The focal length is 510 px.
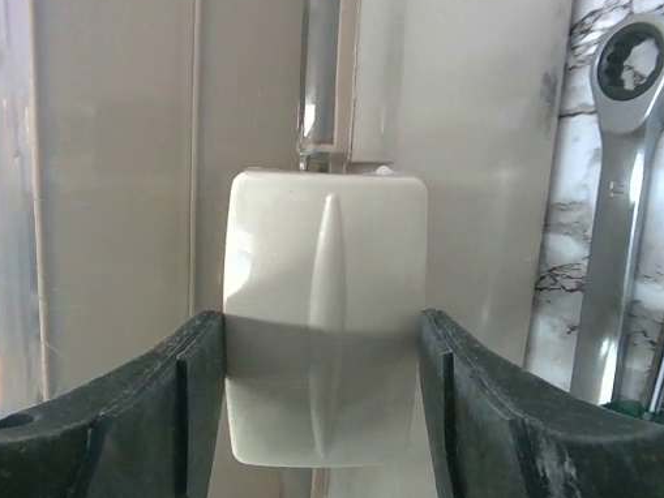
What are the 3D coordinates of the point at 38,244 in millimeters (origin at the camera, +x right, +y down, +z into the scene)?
(-83, -1, 145)

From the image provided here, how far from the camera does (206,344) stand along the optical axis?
0.391ft

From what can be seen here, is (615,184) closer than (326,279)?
No

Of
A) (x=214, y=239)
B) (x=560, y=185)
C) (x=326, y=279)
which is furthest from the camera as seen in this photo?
(x=560, y=185)

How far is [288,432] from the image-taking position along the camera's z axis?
142mm

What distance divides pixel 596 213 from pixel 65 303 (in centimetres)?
18.6

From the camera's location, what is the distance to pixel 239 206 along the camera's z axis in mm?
133

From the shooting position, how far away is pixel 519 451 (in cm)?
6.2

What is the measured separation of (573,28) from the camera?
0.208 m

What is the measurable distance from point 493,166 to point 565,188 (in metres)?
0.043

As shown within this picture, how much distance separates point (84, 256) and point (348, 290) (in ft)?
0.259

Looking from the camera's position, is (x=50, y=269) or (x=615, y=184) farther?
(x=615, y=184)

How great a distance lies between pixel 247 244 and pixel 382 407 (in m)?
0.059

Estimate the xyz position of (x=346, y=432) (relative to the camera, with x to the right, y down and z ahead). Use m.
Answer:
(0.004, 0.052, 0.143)

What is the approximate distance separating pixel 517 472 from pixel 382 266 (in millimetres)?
76

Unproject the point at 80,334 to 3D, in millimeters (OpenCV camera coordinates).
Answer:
(-76, 26, 155)

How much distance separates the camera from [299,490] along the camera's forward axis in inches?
7.20

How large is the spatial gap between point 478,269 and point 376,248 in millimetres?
79

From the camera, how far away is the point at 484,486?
0.257 feet

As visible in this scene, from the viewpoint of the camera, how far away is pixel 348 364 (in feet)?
0.453

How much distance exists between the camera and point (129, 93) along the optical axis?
5.80 inches

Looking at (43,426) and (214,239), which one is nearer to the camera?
(43,426)

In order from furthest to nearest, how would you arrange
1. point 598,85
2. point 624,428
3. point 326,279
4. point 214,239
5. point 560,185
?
point 560,185 > point 598,85 > point 214,239 > point 326,279 > point 624,428
